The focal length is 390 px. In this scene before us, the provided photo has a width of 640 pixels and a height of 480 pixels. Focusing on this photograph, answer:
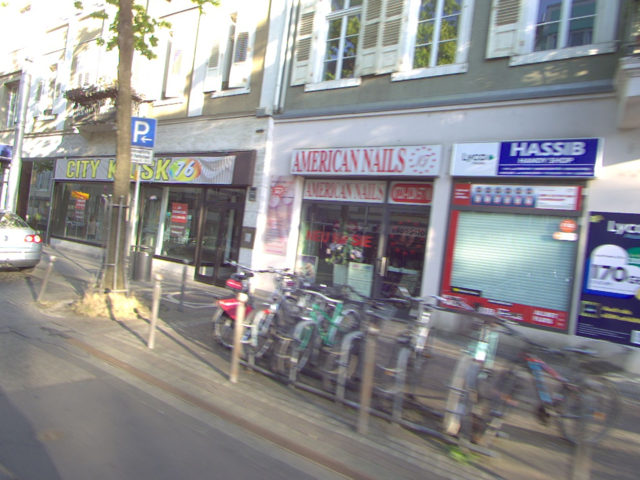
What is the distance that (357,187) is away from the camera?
922cm

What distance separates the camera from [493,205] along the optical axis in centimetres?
739

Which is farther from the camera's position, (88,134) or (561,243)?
(88,134)

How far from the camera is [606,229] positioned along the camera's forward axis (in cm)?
647

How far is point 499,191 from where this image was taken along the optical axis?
24.1ft

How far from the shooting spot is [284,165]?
10.0 meters

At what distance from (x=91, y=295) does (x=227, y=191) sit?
5.86m

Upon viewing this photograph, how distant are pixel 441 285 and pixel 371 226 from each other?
7.31 m

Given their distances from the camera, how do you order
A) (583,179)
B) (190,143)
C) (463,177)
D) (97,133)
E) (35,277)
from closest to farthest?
1. (583,179)
2. (463,177)
3. (35,277)
4. (190,143)
5. (97,133)

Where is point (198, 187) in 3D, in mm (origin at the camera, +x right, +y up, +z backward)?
(-3671, 1528, -11894)

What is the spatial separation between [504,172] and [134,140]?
23.8 ft

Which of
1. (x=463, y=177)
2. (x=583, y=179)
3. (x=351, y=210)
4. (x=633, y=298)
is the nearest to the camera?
(x=633, y=298)

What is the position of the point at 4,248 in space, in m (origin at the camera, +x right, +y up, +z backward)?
(-6.75, -0.17, -8.29)

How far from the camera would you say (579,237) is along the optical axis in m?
6.64

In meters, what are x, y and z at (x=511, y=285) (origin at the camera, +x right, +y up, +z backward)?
(3.45, -0.78, -7.18)

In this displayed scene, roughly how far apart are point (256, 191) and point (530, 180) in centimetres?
612

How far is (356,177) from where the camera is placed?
916 cm

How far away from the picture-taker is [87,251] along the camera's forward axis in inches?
558

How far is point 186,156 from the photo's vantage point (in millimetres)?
11494

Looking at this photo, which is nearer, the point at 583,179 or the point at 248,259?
the point at 583,179

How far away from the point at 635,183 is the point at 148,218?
1340 centimetres

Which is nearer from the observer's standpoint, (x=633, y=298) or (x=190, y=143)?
(x=633, y=298)

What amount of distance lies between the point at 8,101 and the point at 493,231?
23400mm
